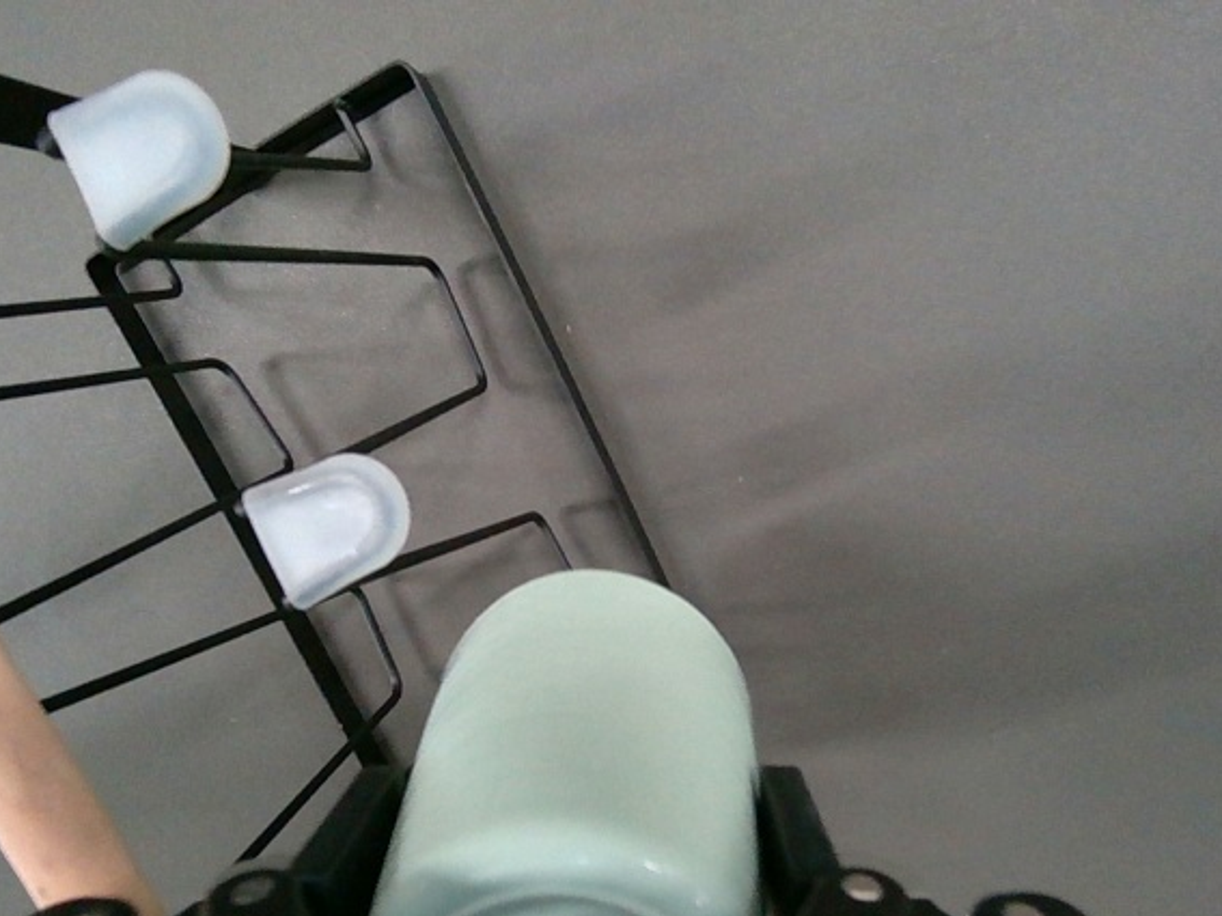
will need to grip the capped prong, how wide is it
Looks like 2.5 centimetres.
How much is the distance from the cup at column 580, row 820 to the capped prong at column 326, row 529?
5.9 centimetres or so.
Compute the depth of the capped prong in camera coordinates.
That's 13.1 centimetres.
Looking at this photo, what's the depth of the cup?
That's 12.1 centimetres.
